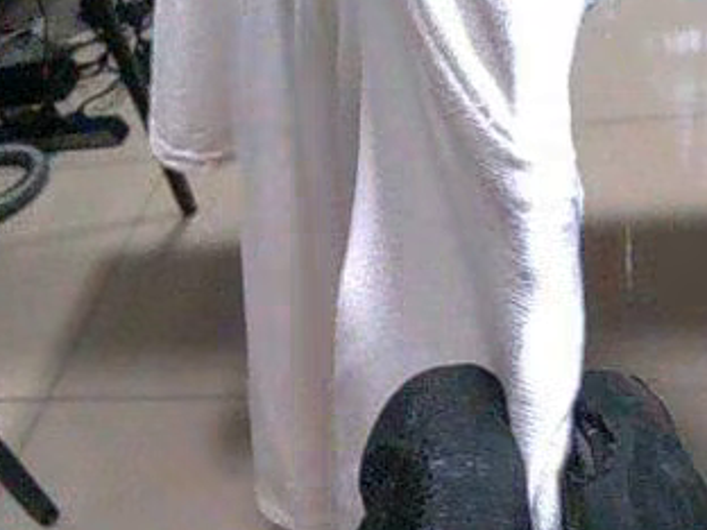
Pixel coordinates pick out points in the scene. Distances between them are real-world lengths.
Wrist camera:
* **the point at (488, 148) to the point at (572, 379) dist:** 2.1 cm
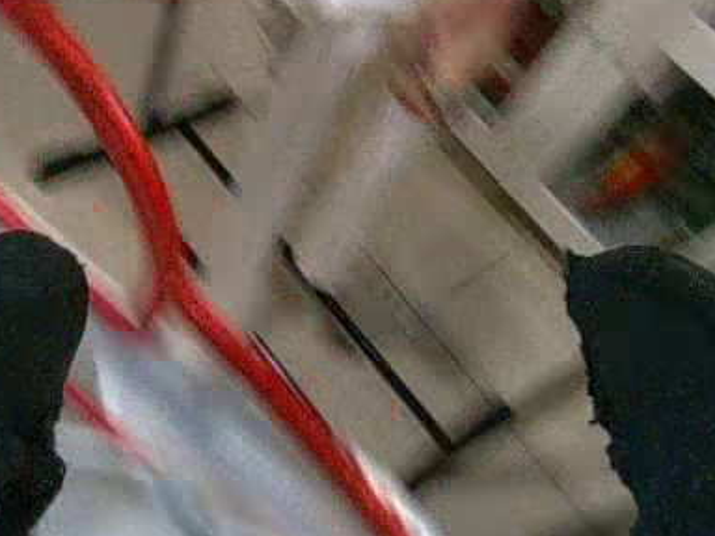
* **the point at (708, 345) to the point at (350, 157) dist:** 69.1 cm
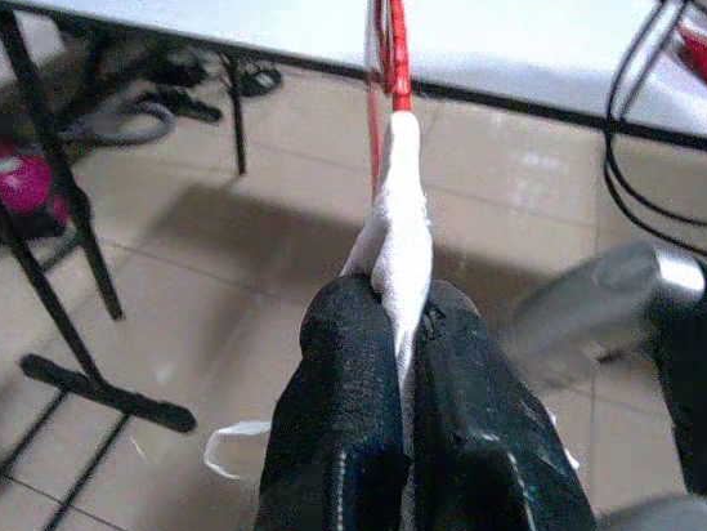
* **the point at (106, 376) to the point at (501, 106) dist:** 92.5 cm
